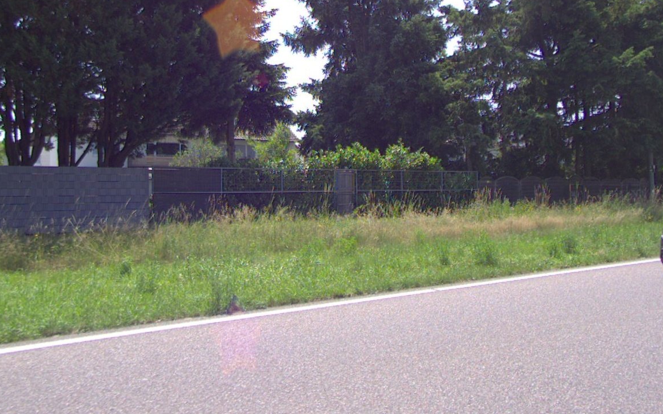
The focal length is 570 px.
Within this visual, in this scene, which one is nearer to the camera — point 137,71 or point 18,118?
point 137,71

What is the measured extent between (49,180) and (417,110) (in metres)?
19.2

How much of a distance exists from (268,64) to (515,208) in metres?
10.8

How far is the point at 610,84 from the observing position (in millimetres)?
28478

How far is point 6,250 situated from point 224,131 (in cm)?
1539

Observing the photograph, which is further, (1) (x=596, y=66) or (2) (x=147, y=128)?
(1) (x=596, y=66)

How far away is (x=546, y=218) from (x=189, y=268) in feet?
39.9

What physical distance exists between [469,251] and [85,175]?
1091 cm

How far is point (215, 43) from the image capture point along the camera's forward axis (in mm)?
15111

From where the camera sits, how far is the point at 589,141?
2758 cm

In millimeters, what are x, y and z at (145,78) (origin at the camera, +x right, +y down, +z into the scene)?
(-4672, -3100, 13588)

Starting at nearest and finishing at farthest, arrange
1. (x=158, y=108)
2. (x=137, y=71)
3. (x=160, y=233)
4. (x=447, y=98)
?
(x=160, y=233) < (x=137, y=71) < (x=158, y=108) < (x=447, y=98)

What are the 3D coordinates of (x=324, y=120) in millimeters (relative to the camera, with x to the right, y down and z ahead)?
(-457, -4612, 31443)

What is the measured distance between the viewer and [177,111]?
52.0ft

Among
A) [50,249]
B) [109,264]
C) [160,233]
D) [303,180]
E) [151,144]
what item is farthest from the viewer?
[303,180]

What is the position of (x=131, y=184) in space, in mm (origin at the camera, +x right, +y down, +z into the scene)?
(-5993, -620, 16387)

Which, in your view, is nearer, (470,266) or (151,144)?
(470,266)

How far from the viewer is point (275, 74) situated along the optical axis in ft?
79.1

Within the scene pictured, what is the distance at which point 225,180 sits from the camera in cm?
1843

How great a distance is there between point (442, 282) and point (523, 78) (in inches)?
962

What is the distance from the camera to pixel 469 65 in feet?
103

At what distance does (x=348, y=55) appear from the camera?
3540cm

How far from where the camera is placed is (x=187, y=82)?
14790mm
